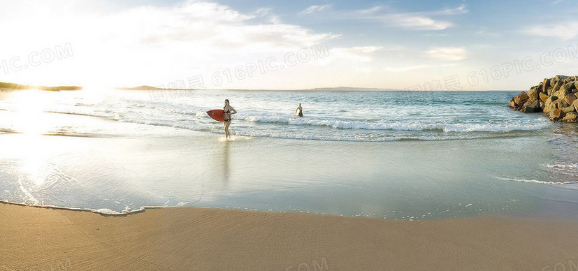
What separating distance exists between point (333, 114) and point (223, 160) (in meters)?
23.0

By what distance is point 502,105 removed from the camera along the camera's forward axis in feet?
153

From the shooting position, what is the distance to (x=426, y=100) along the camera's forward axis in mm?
64572

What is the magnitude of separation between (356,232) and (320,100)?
57.8 meters

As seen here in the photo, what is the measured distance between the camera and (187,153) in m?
10.6

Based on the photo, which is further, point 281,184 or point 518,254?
point 281,184

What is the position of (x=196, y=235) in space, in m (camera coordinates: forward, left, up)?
(4.46, 1.16, -1.25)

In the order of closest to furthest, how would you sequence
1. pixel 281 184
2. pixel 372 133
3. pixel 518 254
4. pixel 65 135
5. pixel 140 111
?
pixel 518 254, pixel 281 184, pixel 65 135, pixel 372 133, pixel 140 111

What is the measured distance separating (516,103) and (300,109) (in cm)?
2509

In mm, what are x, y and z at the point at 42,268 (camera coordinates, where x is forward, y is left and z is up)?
(3383, 2456, -1326)

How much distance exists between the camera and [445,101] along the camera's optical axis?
194 ft

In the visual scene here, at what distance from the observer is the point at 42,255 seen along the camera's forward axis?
144 inches

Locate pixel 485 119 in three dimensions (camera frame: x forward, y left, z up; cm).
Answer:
(2662, -1311, 102)

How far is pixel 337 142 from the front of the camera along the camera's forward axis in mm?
13924

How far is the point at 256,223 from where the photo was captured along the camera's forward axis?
4989 millimetres

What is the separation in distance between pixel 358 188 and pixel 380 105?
41101mm

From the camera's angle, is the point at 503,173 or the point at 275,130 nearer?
the point at 503,173

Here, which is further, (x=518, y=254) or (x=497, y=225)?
(x=497, y=225)

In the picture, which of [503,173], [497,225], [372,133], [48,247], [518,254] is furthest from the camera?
[372,133]

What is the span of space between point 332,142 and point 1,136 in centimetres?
1169

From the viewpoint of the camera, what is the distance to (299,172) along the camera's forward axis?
27.8 feet

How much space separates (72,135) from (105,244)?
11.0 m

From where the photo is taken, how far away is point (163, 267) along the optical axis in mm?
3627
